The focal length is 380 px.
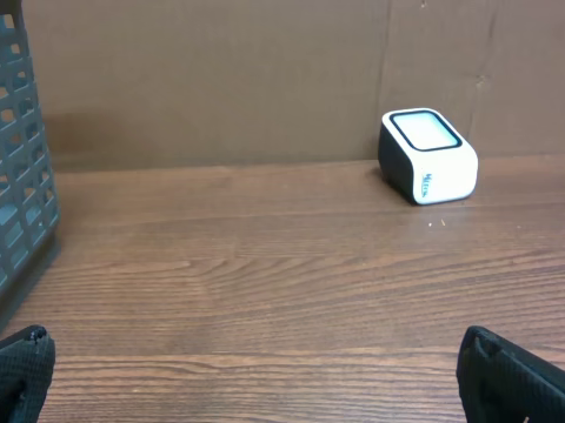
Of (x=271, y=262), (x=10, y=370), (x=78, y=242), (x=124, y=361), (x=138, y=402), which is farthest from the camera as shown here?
(x=78, y=242)

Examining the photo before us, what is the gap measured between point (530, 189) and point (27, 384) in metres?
0.596

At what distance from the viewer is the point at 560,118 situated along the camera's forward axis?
617 millimetres

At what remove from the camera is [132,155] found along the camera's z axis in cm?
61.8

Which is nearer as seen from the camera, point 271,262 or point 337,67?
point 271,262

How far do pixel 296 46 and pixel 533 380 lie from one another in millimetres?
543

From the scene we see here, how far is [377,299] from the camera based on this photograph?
0.351 m

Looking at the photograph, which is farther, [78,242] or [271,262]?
[78,242]

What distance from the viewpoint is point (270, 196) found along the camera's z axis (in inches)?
20.60

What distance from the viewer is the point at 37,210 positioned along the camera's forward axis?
13.86 inches

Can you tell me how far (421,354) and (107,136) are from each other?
54.6 centimetres

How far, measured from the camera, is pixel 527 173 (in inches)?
22.63

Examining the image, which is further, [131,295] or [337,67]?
[337,67]

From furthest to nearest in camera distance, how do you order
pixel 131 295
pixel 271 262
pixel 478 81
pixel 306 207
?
pixel 478 81 → pixel 306 207 → pixel 271 262 → pixel 131 295

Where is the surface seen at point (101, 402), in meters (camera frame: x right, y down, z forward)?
(-0.128, 0.135, 0.258)

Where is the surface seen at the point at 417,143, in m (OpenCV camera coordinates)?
(0.167, -0.084, 0.491)

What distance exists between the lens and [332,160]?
636mm

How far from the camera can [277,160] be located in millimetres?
635

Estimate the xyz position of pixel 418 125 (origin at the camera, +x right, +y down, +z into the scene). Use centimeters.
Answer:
(17.7, -11.4, 51.8)

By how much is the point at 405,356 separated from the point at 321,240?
0.163 meters

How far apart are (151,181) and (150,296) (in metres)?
0.270

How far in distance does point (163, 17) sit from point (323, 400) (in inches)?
20.24

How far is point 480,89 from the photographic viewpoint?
58.9 cm
